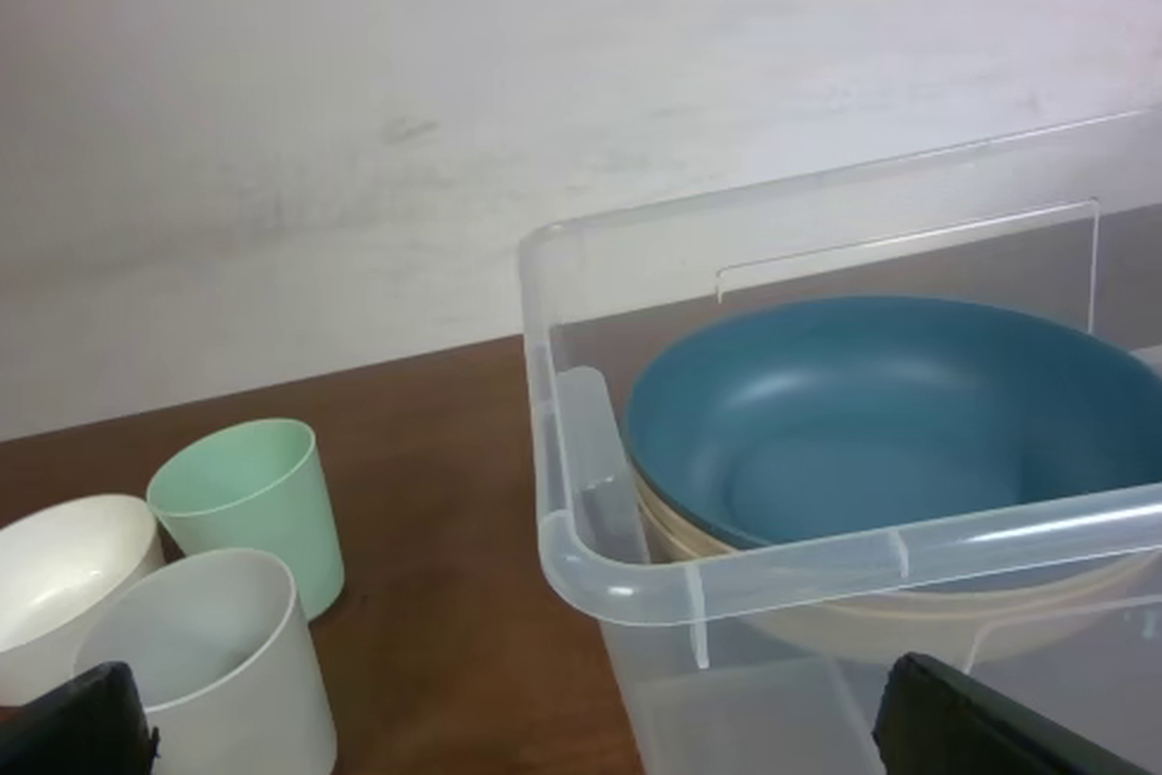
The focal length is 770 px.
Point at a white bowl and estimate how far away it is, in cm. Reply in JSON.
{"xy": [1, 617], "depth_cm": 39.8}
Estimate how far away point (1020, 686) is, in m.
0.20
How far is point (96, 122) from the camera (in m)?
0.53
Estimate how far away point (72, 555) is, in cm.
41.9
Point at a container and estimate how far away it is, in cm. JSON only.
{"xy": [1092, 223], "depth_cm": 38.6}
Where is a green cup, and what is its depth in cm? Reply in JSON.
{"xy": [238, 472], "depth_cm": 37.7}
